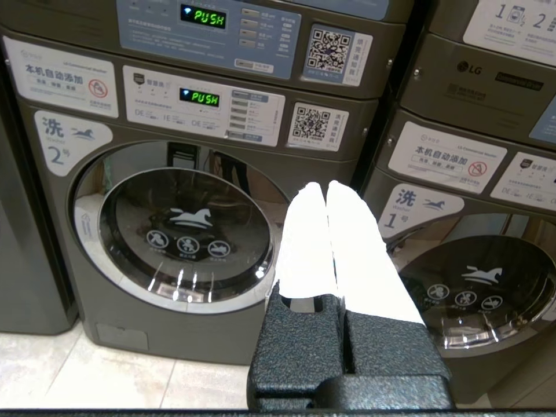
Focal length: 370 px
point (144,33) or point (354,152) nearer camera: point (144,33)
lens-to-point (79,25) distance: 24.0 in
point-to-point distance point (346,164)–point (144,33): 16.9 in
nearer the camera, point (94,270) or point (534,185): point (534,185)
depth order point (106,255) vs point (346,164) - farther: point (106,255)
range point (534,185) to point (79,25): 33.8 in
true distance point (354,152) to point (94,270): 28.8 in
